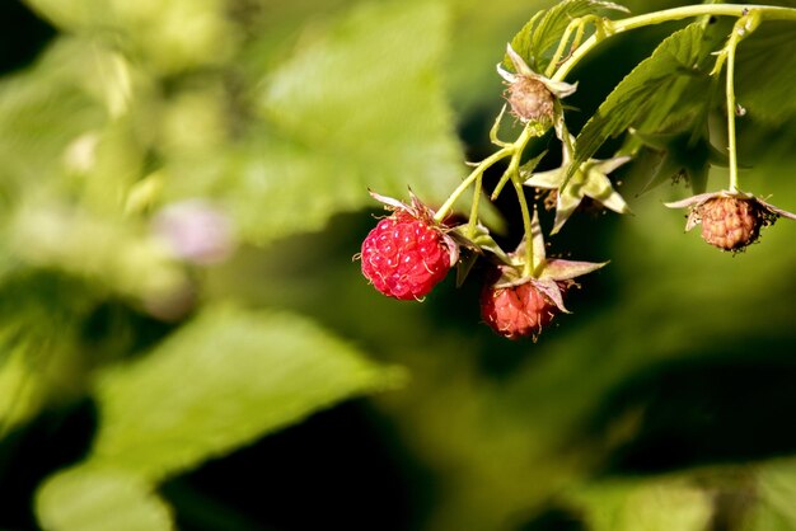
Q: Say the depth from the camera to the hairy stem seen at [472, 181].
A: Its depth is about 26.1 cm.
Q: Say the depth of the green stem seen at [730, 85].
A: Its depth is about 25.7 cm.
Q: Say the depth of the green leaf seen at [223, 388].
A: Its depth is about 39.8 cm.
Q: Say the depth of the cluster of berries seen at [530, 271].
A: Its depth is about 27.5 cm.
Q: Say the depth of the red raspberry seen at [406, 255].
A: Its depth is about 26.9 cm.
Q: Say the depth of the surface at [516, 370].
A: Its depth is about 41.4 cm.
